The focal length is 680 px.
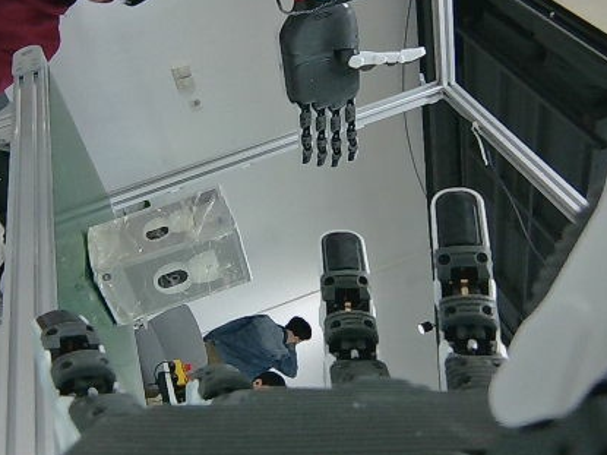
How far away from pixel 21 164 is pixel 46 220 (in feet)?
0.37

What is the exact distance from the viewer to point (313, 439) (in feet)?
0.31

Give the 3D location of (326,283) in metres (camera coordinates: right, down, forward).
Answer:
(0.008, 0.020, 0.244)

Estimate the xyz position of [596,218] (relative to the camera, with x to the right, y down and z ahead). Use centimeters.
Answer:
(4.2, -0.1, 10.0)

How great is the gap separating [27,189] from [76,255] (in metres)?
0.09

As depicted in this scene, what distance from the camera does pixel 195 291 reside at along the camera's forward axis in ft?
2.58

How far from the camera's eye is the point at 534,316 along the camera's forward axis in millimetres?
101

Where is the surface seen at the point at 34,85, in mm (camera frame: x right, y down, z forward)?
(-351, -185, 871)

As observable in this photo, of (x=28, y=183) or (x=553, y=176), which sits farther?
(x=553, y=176)

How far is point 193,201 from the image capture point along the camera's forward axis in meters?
0.80

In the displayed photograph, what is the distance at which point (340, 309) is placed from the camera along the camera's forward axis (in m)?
0.23

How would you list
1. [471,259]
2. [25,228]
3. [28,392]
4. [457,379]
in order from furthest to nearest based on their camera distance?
[25,228], [28,392], [471,259], [457,379]

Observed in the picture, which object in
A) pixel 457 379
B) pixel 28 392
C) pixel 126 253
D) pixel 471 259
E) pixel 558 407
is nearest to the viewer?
pixel 558 407

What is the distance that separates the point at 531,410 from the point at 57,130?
32.85 inches

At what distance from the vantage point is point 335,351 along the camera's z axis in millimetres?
224

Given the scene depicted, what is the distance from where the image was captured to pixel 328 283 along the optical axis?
0.795 feet

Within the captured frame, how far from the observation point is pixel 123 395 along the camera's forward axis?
19.3 centimetres

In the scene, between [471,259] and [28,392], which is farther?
[28,392]

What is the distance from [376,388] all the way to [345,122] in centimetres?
89.5

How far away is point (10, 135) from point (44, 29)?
624 millimetres

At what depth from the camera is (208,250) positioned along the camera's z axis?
75.1 centimetres

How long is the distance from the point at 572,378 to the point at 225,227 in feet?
2.17

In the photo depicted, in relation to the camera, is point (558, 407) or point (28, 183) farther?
point (28, 183)
